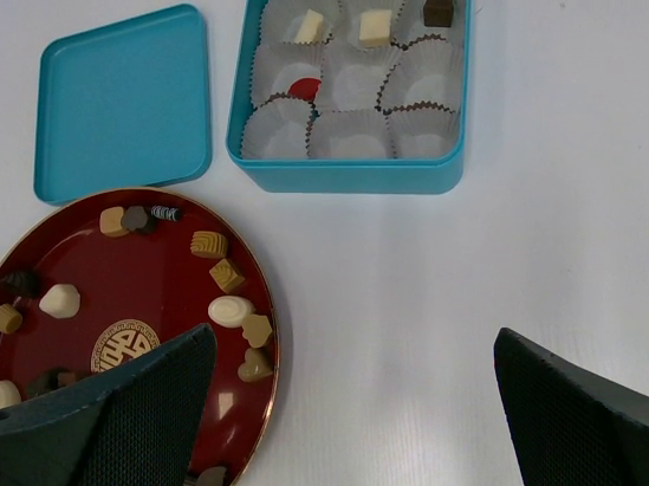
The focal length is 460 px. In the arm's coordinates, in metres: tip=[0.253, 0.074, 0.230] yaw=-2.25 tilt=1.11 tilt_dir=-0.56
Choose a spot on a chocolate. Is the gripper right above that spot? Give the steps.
Chocolate: at (21, 283)
Going straight down, the gripper lands at: (419, 367)
Gap right in the picture ≈ -0.356 m
Gap up in the picture ≈ 0.074 m
Picture right, in the arm's axes = (cos(yaw), sin(yaw)) = (cos(-2.25), sin(-2.25)) = (-0.628, -0.778)
Picture up, in the arm's axes = (-sin(yaw), cos(yaw)) = (0.778, -0.628)
Move = gap right × picture right + gap up × picture up = -0.356 × (-0.628, -0.778) + 0.074 × (0.778, -0.628) = (0.281, 0.230) m
Goal = tip + move = (0.253, 0.074) + (0.281, 0.230) = (0.534, 0.304) m
Length of the move = √(0.281² + 0.230²) = 0.363 m
Lined up (within 0.02 m)? 0.363 ≥ 0.02, so no
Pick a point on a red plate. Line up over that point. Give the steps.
Red plate: at (148, 279)
Going straight down, the gripper lands at: (419, 367)
Gap right in the picture ≈ -0.241 m
Gap up in the picture ≈ 0.077 m
Picture right, in the arm's axes = (cos(yaw), sin(yaw)) = (cos(-2.25), sin(-2.25)) = (-0.628, -0.778)
Picture up, in the arm's axes = (-sin(yaw), cos(yaw)) = (0.778, -0.628)
Move = gap right × picture right + gap up × picture up = -0.241 × (-0.628, -0.778) + 0.077 × (0.778, -0.628) = (0.211, 0.139) m
Goal = tip + move = (0.253, 0.074) + (0.211, 0.139) = (0.464, 0.213) m
Length of the move = √(0.211² + 0.139²) = 0.253 m
Lined up to begin with (within 0.02 m)? 0.253 ≥ 0.02, so no
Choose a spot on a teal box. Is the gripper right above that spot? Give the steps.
Teal box: at (397, 175)
Going straight down, the gripper lands at: (419, 367)
Gap right in the picture ≈ -0.010 m
Gap up in the picture ≈ 0.141 m
Picture right, in the arm's axes = (cos(yaw), sin(yaw)) = (cos(-2.25), sin(-2.25)) = (-0.628, -0.778)
Picture up, in the arm's axes = (-sin(yaw), cos(yaw)) = (0.778, -0.628)
Move = gap right × picture right + gap up × picture up = -0.010 × (-0.628, -0.778) + 0.141 × (0.778, -0.628) = (0.116, -0.081) m
Goal = tip + move = (0.253, 0.074) + (0.116, -0.081) = (0.369, -0.007) m
Length of the move = √(0.116² + (-0.081)²) = 0.141 m
Lined up (within 0.02 m)? 0.141 ≥ 0.02, so no
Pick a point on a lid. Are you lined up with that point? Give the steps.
Lid: at (124, 86)
Going straight down, the gripper lands at: (419, 367)
Gap right in the picture ≈ -0.290 m
Gap up in the picture ≈ 0.278 m
Picture right, in the arm's axes = (cos(yaw), sin(yaw)) = (cos(-2.25), sin(-2.25)) = (-0.628, -0.778)
Picture up, in the arm's axes = (-sin(yaw), cos(yaw)) = (0.778, -0.628)
Move = gap right × picture right + gap up × picture up = -0.290 × (-0.628, -0.778) + 0.278 × (0.778, -0.628) = (0.398, 0.051) m
Goal = tip + move = (0.253, 0.074) + (0.398, 0.051) = (0.651, 0.125) m
Length of the move = √(0.398² + 0.051²) = 0.401 m
Lined up (within 0.02 m)? 0.401 ≥ 0.02, so no
